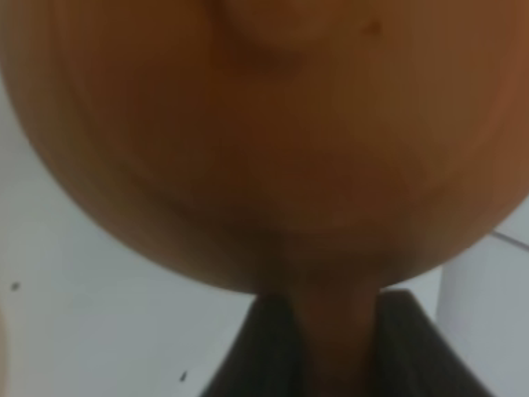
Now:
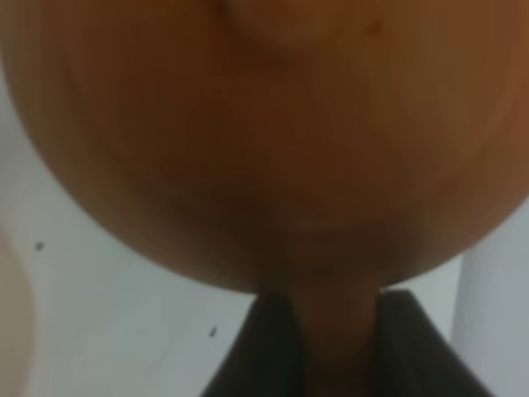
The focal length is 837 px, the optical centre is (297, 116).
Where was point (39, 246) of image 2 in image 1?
[15, 286]
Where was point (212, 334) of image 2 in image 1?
[183, 378]
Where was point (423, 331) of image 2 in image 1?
on the gripper
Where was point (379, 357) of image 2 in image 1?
on the gripper
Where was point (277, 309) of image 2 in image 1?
on the gripper
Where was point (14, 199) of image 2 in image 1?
out of view
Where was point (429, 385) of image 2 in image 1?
on the gripper
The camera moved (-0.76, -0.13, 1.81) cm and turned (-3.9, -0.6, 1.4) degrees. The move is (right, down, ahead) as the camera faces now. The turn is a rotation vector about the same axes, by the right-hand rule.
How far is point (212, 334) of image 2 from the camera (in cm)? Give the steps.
Same point in image 1: (183, 378)
Lens distortion: small
Corrected for the turn = (183, 378) rotated by (3.9, 0.6, -1.4) degrees = (200, 319)
Disparity in y = 319 - 334 = -15 px
Pixels from centre = 319 - 116 = 203 px
Depth = (focal length * move down - pixels from centre * move ahead) / disparity = (837 * (-0.13) - 203 * 1.81) / (-15) = (-108.81 - 367.43) / (-15) = -476.24 / (-15) = 31.7 cm
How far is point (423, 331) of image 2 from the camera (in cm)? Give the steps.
Same point in image 1: it moves with the camera, so can't triangulate
Depth ~ 10.1 cm
